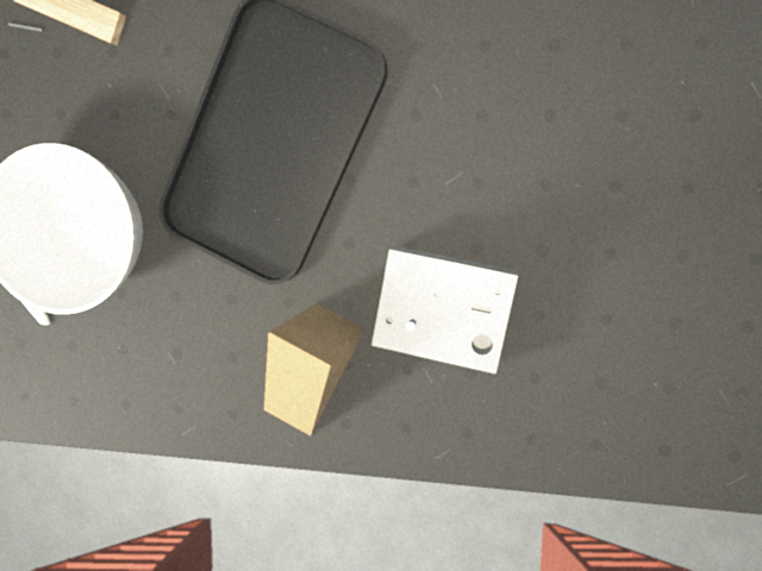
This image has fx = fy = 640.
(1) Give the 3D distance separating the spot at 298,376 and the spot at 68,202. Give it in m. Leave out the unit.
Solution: 0.289
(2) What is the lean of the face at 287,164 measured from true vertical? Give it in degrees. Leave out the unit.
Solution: 90
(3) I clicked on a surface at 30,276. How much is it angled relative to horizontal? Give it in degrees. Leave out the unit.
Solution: 68
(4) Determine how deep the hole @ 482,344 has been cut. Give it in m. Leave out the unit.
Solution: 0.024
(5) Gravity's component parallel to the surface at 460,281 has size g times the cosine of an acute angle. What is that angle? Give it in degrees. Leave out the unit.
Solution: 90
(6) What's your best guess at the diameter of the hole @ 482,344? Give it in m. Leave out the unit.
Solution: 0.017
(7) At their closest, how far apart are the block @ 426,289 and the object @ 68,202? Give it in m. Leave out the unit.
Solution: 0.214
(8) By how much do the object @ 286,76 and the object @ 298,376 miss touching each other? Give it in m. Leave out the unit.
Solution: 0.030
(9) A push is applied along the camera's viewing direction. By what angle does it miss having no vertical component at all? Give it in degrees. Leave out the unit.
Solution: 77
